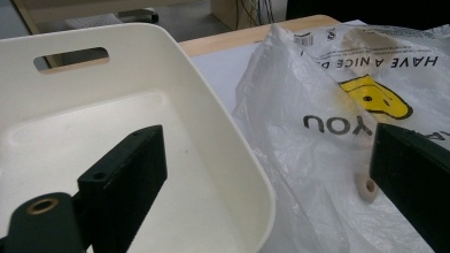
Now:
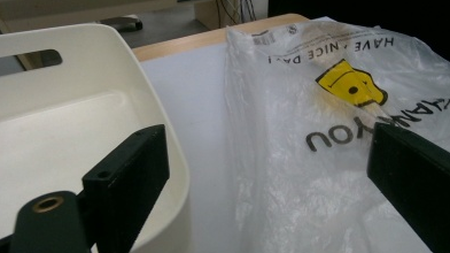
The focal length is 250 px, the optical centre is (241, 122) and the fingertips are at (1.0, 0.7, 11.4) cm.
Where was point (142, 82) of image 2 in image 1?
[198, 83]
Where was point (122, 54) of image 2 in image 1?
[170, 55]
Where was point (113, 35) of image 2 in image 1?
[163, 35]
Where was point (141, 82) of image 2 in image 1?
[196, 82]
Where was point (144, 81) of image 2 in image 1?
[201, 81]
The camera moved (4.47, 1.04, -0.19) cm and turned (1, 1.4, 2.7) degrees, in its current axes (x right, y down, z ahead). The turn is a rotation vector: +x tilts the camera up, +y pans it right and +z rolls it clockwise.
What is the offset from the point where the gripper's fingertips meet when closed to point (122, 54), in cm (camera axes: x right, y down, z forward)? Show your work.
Same point in image 1: (170, 55)
Lens distortion: small
With the camera's turn undone = (170, 55) rotated by (-1, -1.4, -2.7) degrees = (161, 63)
Parallax in x = 161 - 122 = 39 px
Pixels from centre = 161 - 241 = -80 px
Depth = (focal length · move right - pixels from centre · move ahead) / parallax = (250 · 4.47 - (-80) · (-0.19)) / 39 = (1117.5 - 15.2) / 39 = 1102.3 / 39 = 28.3 cm
Right of the camera = (x - centre x) · depth / focal length = (122 - 241) · 28.3 / 250 = -13.5 cm
Down from the camera = (y - centre y) · depth / focal length = (54 - 122) · 28.3 / 250 = -7.7 cm
Offset = (right, down, depth) - fingertips = (-13.5, -7.7, 28.3) - (1.0, 0.7, 11.4) = (-14.5, -8.4, 16.9) cm
Would closing now pinch that exact spot? no
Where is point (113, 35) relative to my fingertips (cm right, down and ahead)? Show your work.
Same point in image 1: (163, 35)
Lens distortion: small
With the camera's turn undone = (163, 35) rotated by (-1, -1.4, -2.7) degrees = (153, 43)
Parallax in x = 153 - 113 = 40 px
Pixels from centre = 153 - 241 = -88 px
Depth = (focal length · move right - pixels from centre · move ahead) / parallax = (250 · 4.47 - (-88) · (-0.19)) / 40 = (1117.5 - 16.72) / 40 = 1100.78 / 40 = 27.5 cm
Right of the camera ≈ -14.2 cm
Down from the camera ≈ -9.7 cm
Offset = (right, down, depth) - fingertips = (-14.2, -9.7, 27.5) - (1.0, 0.7, 11.4) = (-15.2, -10.4, 16.1) cm
Would closing now pinch that exact spot? no
